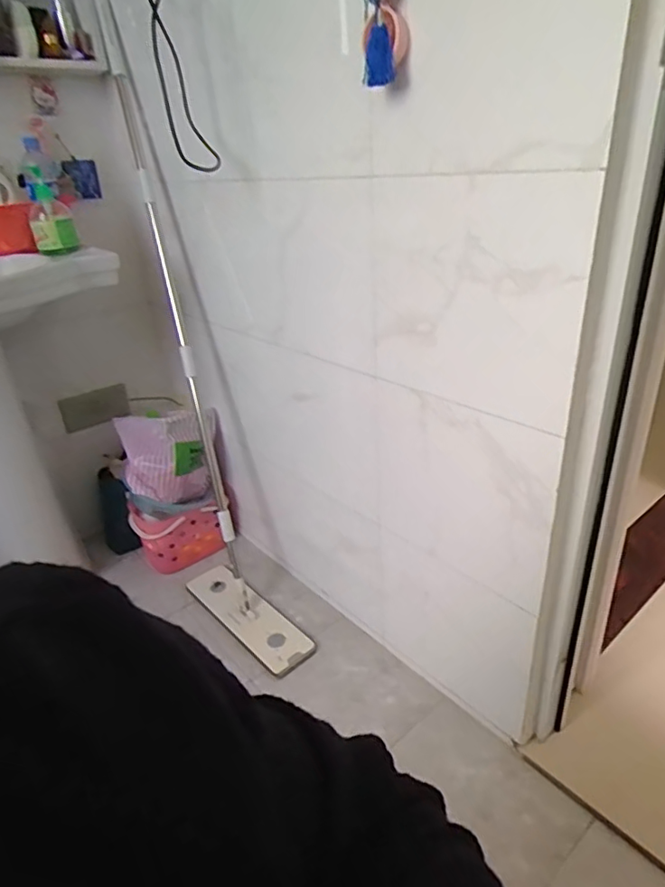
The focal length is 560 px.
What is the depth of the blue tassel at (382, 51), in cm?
67.6
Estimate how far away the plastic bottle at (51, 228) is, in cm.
110.0
